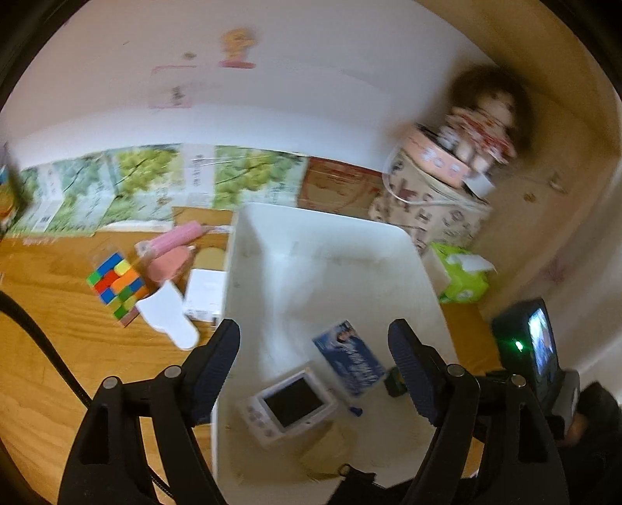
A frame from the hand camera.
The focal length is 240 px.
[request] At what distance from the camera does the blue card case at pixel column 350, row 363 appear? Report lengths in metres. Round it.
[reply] approximately 0.24 m
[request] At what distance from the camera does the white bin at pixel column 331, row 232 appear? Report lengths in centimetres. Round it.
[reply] approximately 34 cm
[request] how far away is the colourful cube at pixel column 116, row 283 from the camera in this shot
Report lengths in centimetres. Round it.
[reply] approximately 20 cm
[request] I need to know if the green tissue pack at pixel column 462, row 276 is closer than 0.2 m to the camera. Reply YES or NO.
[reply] NO
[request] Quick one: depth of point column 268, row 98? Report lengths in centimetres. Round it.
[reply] approximately 30 cm
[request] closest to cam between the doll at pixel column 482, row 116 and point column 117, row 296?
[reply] point column 117, row 296
